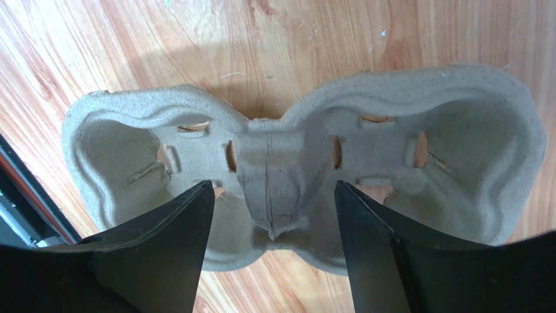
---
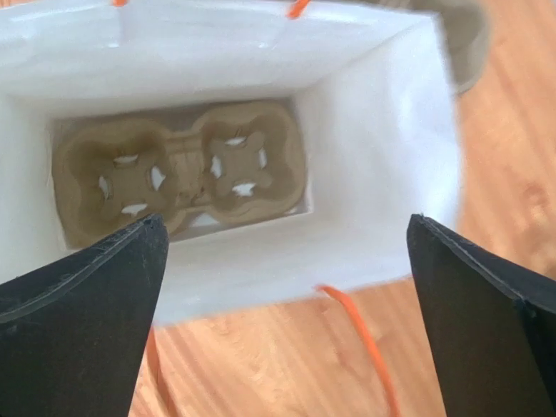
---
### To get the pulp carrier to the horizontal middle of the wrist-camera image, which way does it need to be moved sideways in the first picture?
left

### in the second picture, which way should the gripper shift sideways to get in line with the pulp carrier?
left

